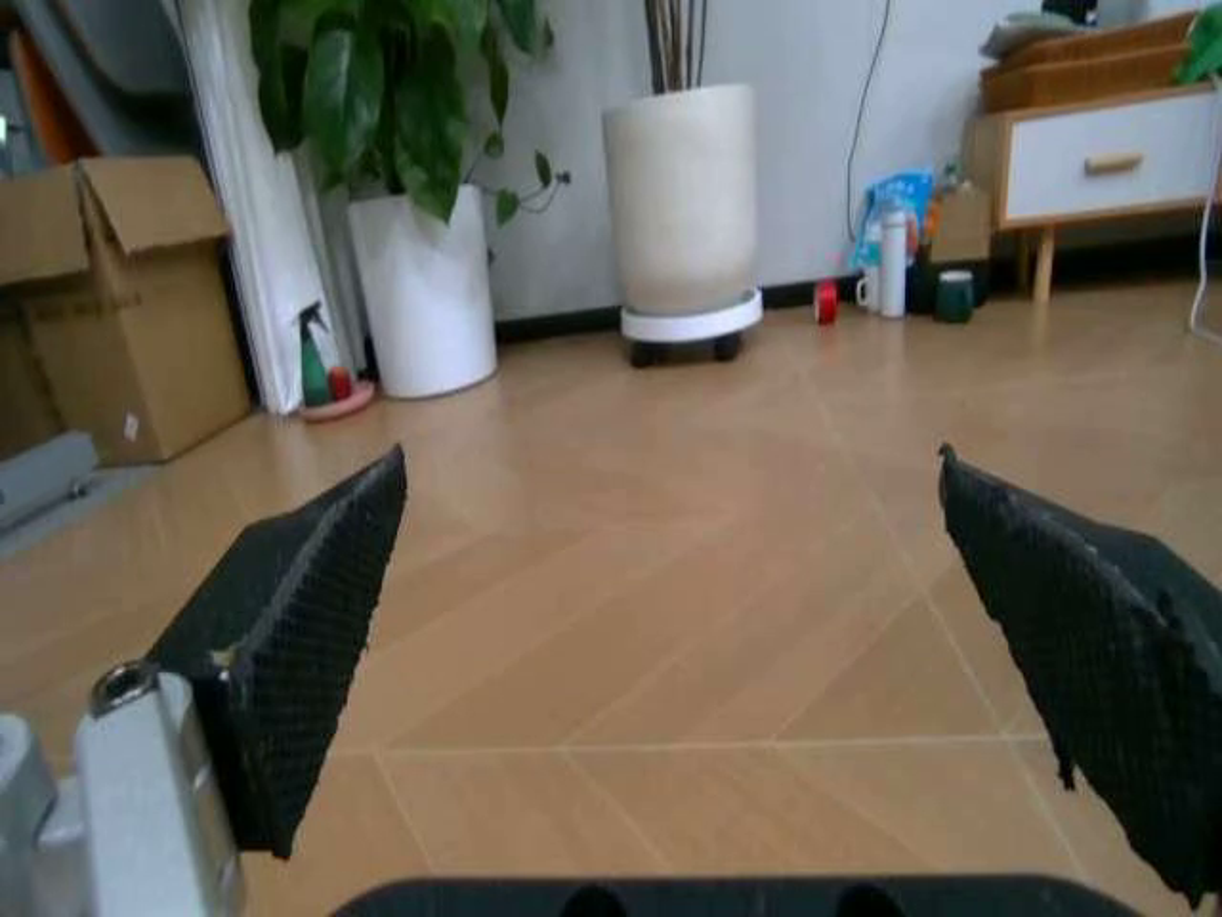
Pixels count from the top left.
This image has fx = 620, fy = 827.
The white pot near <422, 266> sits 1.68 meters from the camera.
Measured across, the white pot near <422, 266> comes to 0.34 meters.
